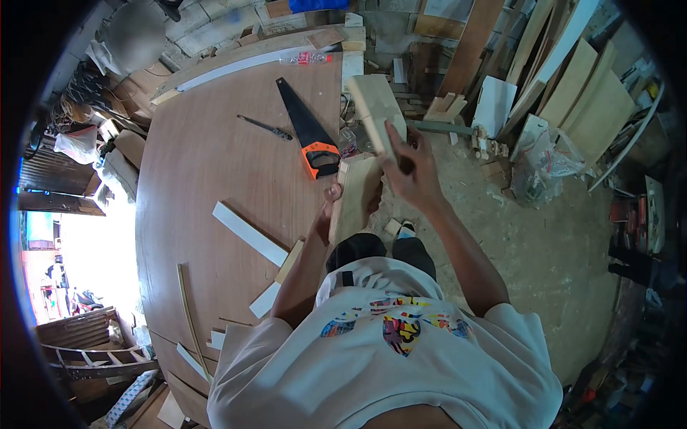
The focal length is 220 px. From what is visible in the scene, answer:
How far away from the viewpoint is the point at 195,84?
0.800 m

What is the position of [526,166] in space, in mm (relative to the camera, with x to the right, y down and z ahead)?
(1221, -400, 1190)

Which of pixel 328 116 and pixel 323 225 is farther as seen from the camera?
pixel 328 116

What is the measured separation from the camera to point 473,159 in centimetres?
150.8

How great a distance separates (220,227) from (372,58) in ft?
5.070

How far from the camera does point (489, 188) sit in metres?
1.507

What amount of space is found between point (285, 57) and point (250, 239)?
0.784 meters

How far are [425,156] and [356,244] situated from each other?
12.48 inches

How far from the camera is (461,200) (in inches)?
59.06

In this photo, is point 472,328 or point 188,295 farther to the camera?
point 188,295

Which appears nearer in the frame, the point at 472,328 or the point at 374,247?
the point at 472,328

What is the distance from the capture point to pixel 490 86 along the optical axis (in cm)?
113.4

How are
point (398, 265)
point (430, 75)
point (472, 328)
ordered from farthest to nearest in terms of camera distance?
point (430, 75) → point (398, 265) → point (472, 328)

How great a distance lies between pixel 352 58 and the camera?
75.6 centimetres

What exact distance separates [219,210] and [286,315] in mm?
599

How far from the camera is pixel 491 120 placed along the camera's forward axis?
53.48 inches

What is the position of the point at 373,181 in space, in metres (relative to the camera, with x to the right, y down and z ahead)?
(0.030, -0.069, 0.372)

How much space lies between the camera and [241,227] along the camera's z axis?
743 mm

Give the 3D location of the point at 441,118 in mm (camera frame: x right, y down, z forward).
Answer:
(627, -752, 1388)

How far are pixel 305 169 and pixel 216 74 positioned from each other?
80.1cm

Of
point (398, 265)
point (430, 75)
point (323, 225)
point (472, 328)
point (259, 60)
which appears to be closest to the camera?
point (472, 328)

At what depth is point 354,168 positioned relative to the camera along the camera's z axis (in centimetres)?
31.1

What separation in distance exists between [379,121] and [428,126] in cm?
144.5
